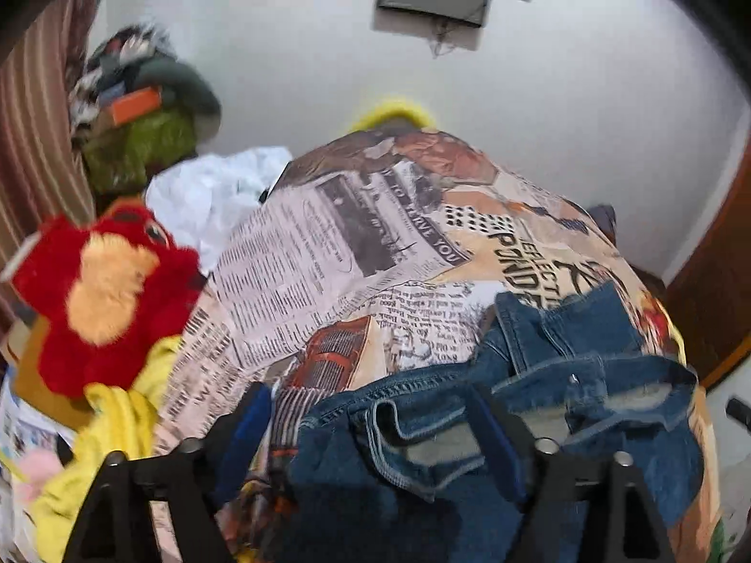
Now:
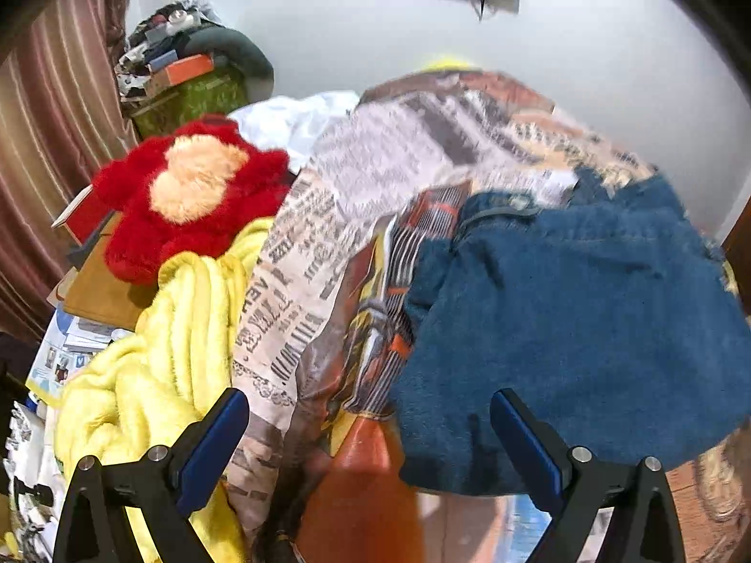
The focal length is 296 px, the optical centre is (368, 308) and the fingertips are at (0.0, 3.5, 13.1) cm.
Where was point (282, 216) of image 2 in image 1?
[178, 362]
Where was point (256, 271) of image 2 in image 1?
[158, 431]
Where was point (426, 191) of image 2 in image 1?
[318, 336]
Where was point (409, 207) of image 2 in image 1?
[296, 363]
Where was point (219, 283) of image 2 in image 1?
[131, 429]
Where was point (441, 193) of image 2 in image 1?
[333, 340]
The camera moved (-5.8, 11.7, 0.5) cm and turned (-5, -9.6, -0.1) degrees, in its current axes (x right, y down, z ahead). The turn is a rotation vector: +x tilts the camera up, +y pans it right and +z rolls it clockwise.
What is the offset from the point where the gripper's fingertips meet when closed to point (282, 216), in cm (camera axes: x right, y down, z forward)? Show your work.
Match in image 1: (178, 362)
Lens distortion: too large to triangulate
Depth by eye ≈ 26.6 cm
Right of the camera ≈ -8.3 cm
Down from the camera ≈ -8.8 cm
Offset = (right, down, depth) - fingertips = (-8.3, -8.8, 26.6) - (0.0, 3.5, 13.1) = (-8.3, -12.3, 13.5) cm
Would closing now pinch that exact spot? no
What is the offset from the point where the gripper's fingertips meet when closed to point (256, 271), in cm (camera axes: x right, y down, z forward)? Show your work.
Match in image 1: (158, 431)
Lens distortion: too large to triangulate
Depth by eye ≈ 22.3 cm
Right of the camera ≈ -8.9 cm
Down from the camera ≈ -2.9 cm
Offset = (right, down, depth) - fingertips = (-8.9, -2.9, 22.3) - (0.0, 3.5, 13.1) = (-8.9, -6.4, 9.2) cm
Would closing now pinch that exact spot? no
